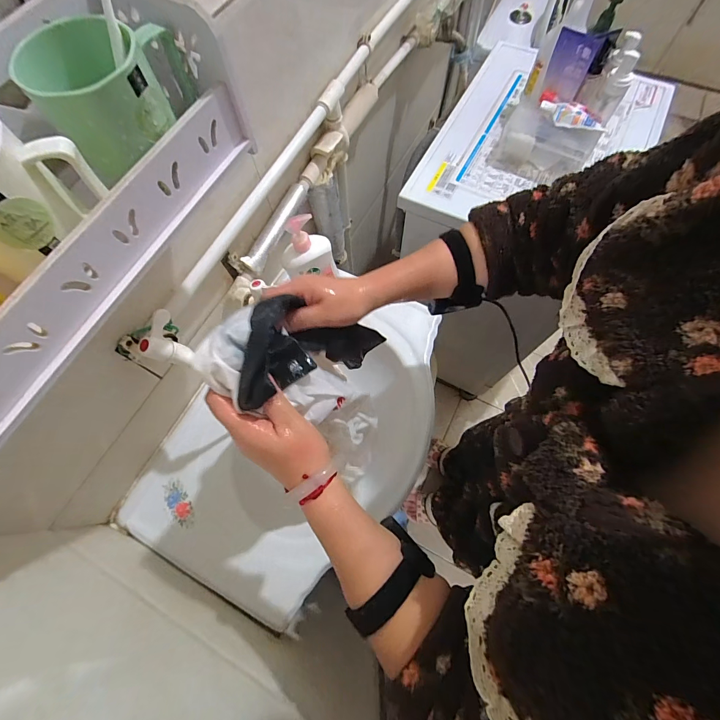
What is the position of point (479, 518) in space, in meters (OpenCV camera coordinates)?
(0.162, 0.216, 0.473)

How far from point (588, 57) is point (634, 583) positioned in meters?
0.87

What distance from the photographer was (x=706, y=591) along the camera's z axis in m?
0.14

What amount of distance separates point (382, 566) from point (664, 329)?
261 mm

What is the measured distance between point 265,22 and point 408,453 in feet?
2.24

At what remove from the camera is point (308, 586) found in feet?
1.79

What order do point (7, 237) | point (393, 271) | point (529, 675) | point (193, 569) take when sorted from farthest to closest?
point (193, 569)
point (393, 271)
point (7, 237)
point (529, 675)

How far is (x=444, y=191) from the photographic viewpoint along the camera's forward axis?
72.6 centimetres

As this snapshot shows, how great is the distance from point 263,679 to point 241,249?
63.5 centimetres

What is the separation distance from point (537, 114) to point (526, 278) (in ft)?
1.72

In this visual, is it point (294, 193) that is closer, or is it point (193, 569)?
point (193, 569)

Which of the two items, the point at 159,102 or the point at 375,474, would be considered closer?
the point at 159,102

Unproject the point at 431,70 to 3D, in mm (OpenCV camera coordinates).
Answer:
(214, -860, 1033)

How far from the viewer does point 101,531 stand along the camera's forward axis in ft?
1.83

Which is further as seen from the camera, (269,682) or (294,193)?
(294,193)

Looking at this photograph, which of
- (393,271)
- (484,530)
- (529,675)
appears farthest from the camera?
(484,530)

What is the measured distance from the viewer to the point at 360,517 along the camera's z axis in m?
0.31

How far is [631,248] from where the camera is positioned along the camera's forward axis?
20.0 centimetres

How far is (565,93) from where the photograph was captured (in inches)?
27.83

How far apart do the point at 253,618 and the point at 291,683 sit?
11.8 cm

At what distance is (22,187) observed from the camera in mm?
227

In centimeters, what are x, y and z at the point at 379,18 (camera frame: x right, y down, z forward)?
(4.2, -71.4, 72.7)

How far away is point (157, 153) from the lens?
270 mm
